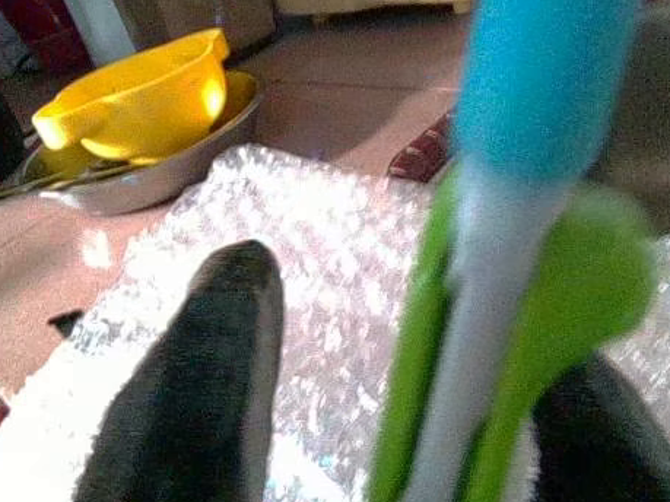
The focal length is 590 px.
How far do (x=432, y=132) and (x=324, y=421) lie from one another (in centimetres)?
21.8

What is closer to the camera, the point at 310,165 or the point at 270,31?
the point at 310,165

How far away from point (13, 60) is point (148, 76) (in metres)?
0.484

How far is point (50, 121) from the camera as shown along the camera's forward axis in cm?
33.4

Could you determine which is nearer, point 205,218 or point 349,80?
point 205,218

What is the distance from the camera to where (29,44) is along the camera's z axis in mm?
719

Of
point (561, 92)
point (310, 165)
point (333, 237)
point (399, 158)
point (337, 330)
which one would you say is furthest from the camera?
point (399, 158)

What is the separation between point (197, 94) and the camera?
353mm

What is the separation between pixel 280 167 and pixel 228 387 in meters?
0.171

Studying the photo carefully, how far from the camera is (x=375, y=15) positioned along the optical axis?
537 mm

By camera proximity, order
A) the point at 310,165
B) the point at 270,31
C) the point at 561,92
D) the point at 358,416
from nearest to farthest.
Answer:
the point at 561,92
the point at 358,416
the point at 310,165
the point at 270,31

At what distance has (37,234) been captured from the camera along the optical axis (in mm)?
371

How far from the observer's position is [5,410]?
234mm

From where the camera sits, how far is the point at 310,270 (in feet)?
0.617

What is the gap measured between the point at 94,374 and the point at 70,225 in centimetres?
19.2

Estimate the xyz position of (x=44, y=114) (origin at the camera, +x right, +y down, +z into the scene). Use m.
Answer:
(-0.177, -0.083, 0.351)

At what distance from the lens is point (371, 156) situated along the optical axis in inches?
12.90

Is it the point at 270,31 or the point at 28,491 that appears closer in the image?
the point at 28,491

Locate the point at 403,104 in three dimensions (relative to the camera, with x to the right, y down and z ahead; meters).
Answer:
(0.043, -0.093, 0.370)

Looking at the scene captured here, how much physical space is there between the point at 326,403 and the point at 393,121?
0.243 meters

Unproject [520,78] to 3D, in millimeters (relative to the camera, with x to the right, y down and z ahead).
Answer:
(18, -17, 56)

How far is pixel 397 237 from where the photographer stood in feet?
0.596

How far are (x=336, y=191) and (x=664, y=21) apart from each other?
1.063 feet
